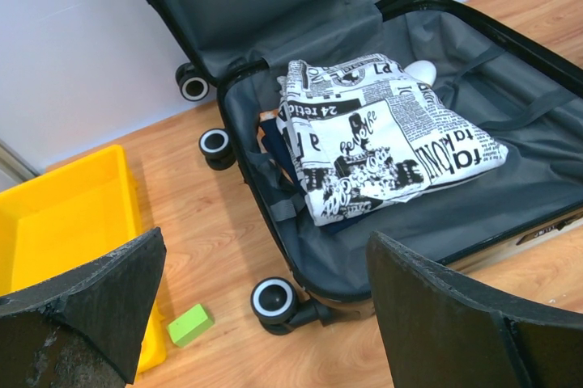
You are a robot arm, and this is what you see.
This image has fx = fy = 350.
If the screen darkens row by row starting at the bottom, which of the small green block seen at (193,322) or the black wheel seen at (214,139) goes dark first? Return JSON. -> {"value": "the small green block"}
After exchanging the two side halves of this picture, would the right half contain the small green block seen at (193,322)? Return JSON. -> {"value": "yes"}
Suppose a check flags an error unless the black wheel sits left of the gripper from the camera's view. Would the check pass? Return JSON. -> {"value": "yes"}
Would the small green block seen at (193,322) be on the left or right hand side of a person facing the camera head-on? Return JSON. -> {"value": "right"}
